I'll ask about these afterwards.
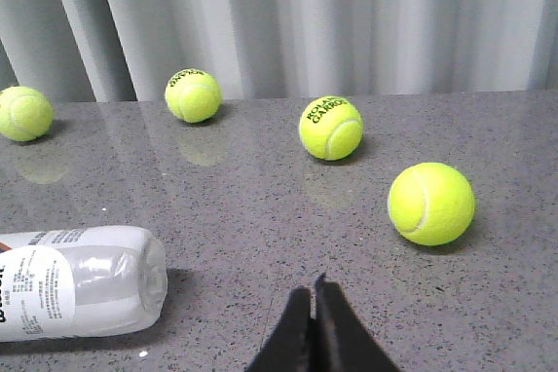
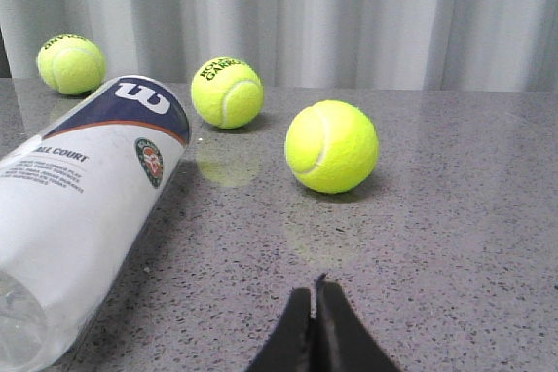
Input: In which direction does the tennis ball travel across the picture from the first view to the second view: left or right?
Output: left
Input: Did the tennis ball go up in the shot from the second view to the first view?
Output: no
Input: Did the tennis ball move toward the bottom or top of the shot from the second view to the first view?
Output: bottom
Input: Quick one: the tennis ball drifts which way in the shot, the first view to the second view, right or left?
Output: left
